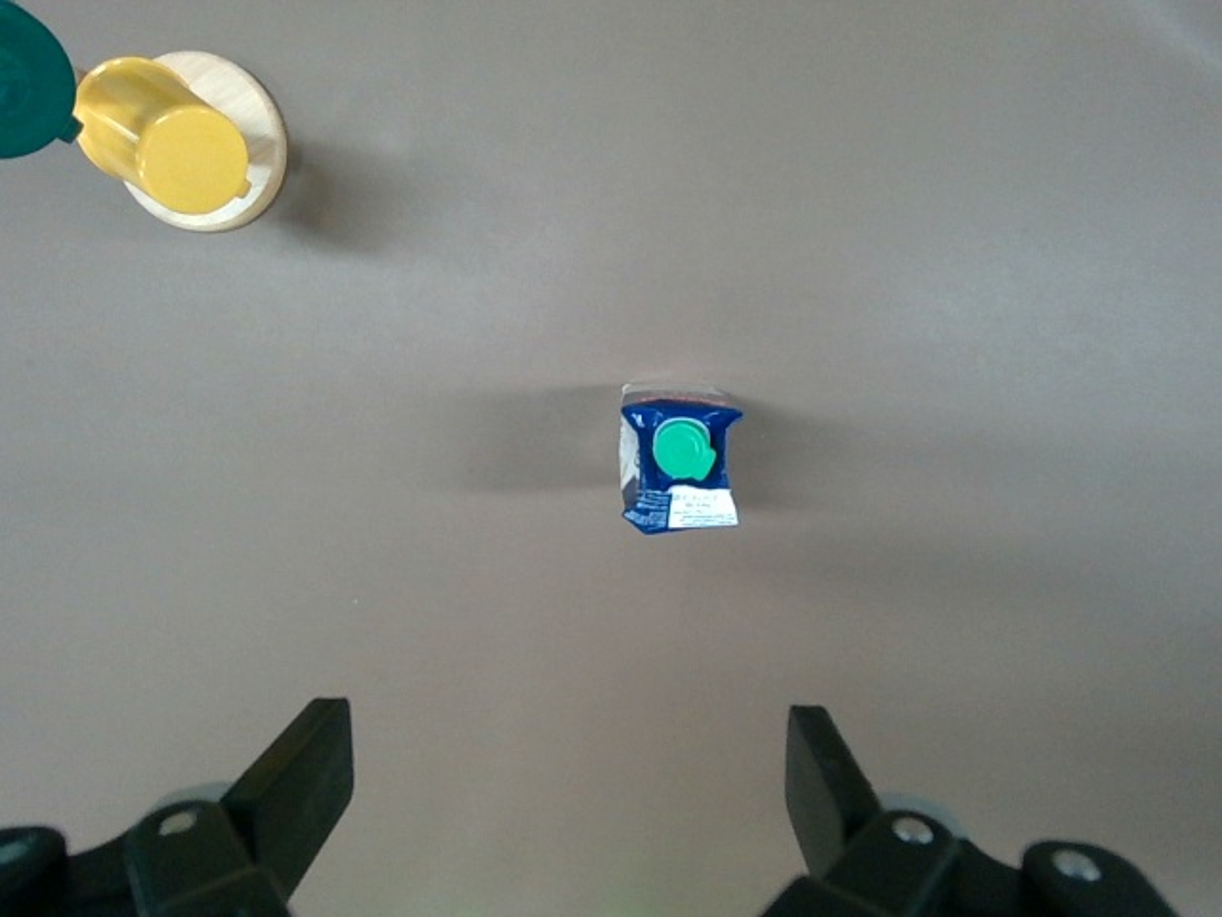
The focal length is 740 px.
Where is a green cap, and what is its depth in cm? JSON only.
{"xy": [684, 453], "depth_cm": 41.2}
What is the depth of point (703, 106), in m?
0.569
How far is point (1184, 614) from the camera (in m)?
0.635
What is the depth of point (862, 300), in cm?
59.4
